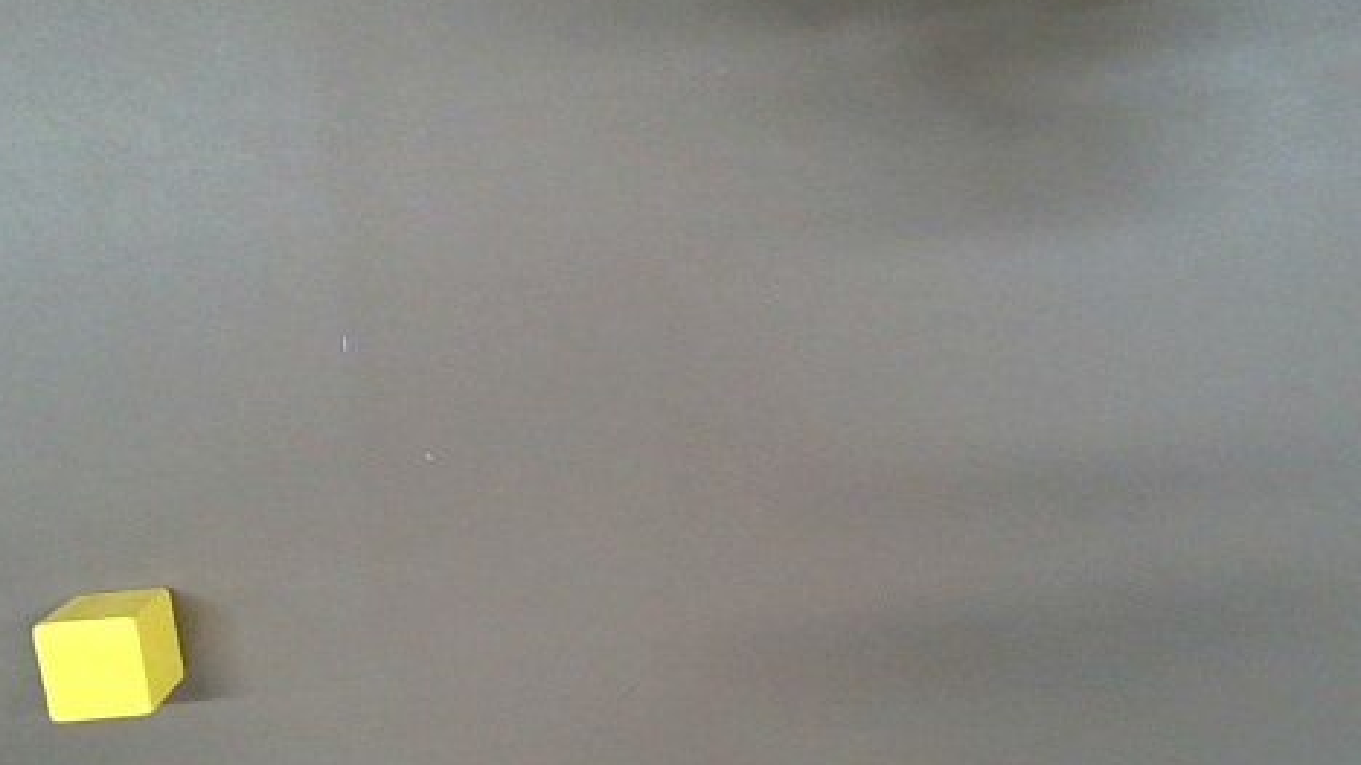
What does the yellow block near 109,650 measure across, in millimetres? 64 mm.
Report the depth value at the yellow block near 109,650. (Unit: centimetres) 51.7 cm.
